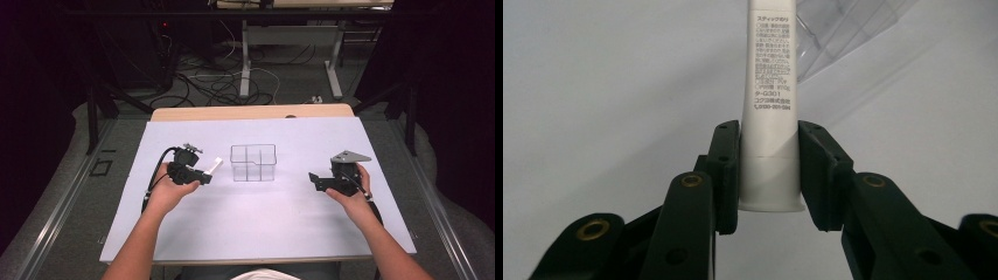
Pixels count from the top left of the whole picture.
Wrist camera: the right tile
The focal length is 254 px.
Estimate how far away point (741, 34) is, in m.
0.203
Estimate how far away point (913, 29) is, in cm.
22.6
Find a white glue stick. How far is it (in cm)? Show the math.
Position in the image: (771, 110)
Edges: (743, 106), (796, 106)
Span in pixels = 796 - 743 = 53 px
Physical span ≈ 2.0 cm
Depth = focal length · physical span / span in pixels = 254 · 2.0 / 53 = 9.6 cm
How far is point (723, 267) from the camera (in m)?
0.163
